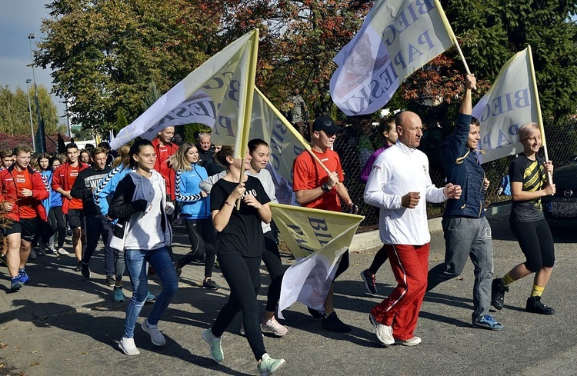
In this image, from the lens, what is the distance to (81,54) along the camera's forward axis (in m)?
38.5

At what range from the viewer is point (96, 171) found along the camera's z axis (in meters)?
8.79

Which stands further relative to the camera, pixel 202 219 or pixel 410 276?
pixel 202 219

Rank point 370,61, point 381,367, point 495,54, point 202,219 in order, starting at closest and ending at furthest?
1. point 381,367
2. point 370,61
3. point 202,219
4. point 495,54

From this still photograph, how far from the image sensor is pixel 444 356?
17.1 feet

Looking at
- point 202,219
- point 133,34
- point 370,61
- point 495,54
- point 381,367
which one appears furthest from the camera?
point 133,34

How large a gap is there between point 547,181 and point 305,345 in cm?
279

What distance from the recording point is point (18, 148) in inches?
351

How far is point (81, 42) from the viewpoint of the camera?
3866 centimetres

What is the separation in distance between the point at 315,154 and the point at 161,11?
34.5 m

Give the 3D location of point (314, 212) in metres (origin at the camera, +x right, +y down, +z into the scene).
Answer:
(0.22, 0.21, 5.52)

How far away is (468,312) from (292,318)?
1.72 metres

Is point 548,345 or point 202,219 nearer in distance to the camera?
point 548,345

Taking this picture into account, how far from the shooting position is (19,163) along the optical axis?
890 cm

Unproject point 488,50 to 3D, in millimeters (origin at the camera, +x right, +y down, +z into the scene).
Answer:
(3889, -2672, 12820)

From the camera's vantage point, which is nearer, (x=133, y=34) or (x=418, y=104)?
(x=418, y=104)

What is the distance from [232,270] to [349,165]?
605 centimetres

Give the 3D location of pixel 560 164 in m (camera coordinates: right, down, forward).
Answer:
(6.17, -0.52, 14.98)

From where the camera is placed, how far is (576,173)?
10172mm

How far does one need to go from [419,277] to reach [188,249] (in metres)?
6.26

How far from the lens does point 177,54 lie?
32.8 meters

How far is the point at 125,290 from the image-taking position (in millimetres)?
8250

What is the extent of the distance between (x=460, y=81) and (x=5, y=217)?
9177 mm
